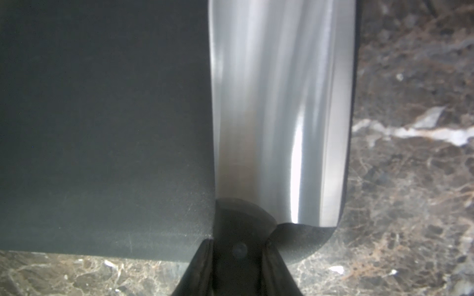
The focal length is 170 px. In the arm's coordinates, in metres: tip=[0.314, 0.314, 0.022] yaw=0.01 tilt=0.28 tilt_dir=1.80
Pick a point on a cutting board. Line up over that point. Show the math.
Cutting board: at (103, 128)
Where the gripper would land: (235, 244)
Gap right in the image: about -0.073 m
Gap up in the image: about 0.061 m
Image right, in the arm's axes = (cos(yaw), sin(yaw)) = (cos(0.01), sin(0.01)) = (1.000, 0.010)
Image up, in the arm's axes = (-sin(yaw), cos(yaw)) = (-0.010, 1.000)
Move = gap right * image right + gap up * image up = -0.073 * (1.000, 0.010) + 0.061 * (-0.010, 1.000) = (-0.074, 0.060) m
New position = tip + move = (0.314, 0.314) + (-0.074, 0.060) = (0.240, 0.374) m
Distance to move = sqrt((-0.074)^2 + 0.060^2) = 0.095 m
Lined up already (within 0.02 m)? 0.095 >= 0.02, so no
